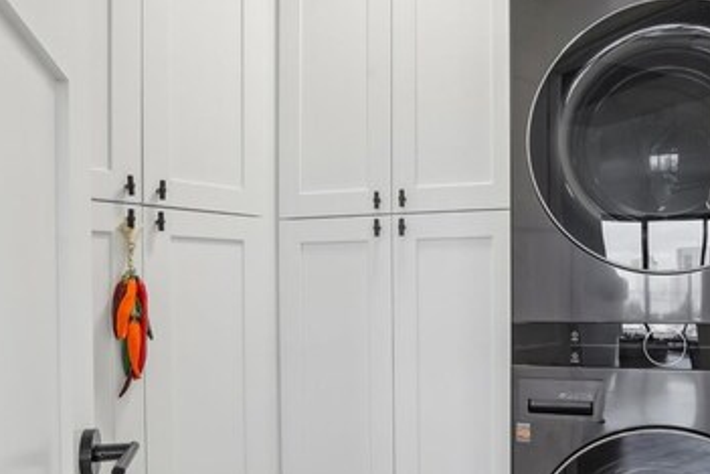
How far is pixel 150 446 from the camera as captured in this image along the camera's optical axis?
1670 mm

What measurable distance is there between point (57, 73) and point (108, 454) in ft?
1.47

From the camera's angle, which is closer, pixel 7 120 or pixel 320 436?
pixel 7 120

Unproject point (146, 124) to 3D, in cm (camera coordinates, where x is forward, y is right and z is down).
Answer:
(174, -51, -27)

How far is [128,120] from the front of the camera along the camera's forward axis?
1.71m

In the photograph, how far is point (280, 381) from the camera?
6.62ft

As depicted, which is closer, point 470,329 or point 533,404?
point 533,404

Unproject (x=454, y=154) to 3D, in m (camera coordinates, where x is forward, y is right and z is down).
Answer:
(1.86, 0.29, -0.23)

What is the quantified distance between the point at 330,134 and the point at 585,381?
1.11 metres

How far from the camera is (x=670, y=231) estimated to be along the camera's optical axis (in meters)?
1.23

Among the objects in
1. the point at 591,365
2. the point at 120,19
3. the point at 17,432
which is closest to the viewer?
the point at 17,432

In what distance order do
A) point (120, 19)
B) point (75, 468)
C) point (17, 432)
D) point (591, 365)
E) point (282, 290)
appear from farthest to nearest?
point (282, 290)
point (120, 19)
point (591, 365)
point (75, 468)
point (17, 432)

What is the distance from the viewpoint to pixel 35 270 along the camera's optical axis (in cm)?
69

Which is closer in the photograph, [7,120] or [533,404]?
[7,120]

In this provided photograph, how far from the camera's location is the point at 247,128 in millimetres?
2001

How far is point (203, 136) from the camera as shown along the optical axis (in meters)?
1.88

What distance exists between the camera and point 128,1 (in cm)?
173

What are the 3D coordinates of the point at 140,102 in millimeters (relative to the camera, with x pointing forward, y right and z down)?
(1733, -524, -327)

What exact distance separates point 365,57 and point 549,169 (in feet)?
2.74

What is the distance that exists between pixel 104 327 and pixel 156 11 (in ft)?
2.66

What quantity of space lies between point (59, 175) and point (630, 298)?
1013mm

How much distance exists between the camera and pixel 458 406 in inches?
70.0

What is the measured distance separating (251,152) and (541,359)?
1.09m
